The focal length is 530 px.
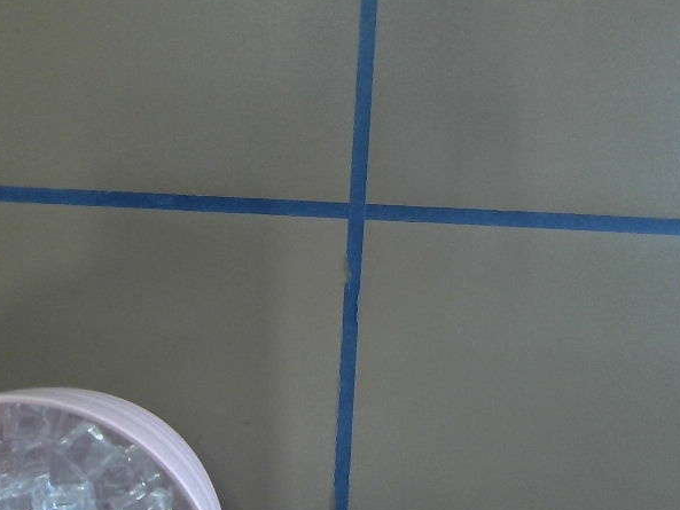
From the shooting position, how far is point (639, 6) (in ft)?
1.066

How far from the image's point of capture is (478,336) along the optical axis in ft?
1.108

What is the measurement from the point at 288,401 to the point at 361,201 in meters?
0.137

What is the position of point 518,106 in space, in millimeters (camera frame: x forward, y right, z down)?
(329, 111, -93)

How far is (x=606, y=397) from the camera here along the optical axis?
339mm

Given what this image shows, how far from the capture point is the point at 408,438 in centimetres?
34.2

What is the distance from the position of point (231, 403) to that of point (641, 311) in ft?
0.877

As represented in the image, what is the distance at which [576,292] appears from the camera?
1.101ft

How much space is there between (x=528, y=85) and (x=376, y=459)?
0.254 meters

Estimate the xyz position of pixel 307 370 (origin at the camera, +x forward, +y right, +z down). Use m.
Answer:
(0.340, -0.021, 0.074)

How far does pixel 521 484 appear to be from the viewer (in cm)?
34.2

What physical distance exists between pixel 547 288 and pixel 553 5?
175 millimetres

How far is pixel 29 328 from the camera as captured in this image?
34.0 centimetres

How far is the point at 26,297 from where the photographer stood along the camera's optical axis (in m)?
0.339

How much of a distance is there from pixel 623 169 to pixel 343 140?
0.575 ft

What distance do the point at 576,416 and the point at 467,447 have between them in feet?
0.236

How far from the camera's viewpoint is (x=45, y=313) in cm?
33.9

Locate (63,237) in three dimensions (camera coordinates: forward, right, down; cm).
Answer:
(33.7, -17.6, -1.1)
